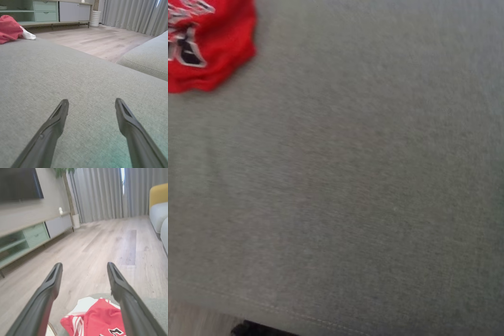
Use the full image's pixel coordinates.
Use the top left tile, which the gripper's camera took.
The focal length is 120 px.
(1) Between the surface at (x=109, y=12) and the surface at (x=86, y=28), what's the distance? Answer in meters.
Solution: 1.1
(2) which is deeper the surface at (x=130, y=22) or the surface at (x=121, y=43)
Solution: surface at (x=130, y=22)
(3) Say the depth of the surface at (x=86, y=28). Answer in meters.
Solution: 2.9
(4) Quick check: how far is the surface at (x=82, y=66) from the surface at (x=107, y=30)? Answer in meters.
Solution: 3.0
(5) Give an estimate of the distance between the surface at (x=130, y=22) and the surface at (x=121, y=43). Answer in meters.
Solution: 1.7
(6) Give me the range from the camera to the surface at (x=109, y=12). Answer in meters.
Solution: 3.5
(7) So which is further, the surface at (x=82, y=66) or the surface at (x=107, y=30)?
Solution: surface at (x=107, y=30)
(8) What's the z-distance of the surface at (x=154, y=12) from the camera? Answer in meters.
Solution: 2.8
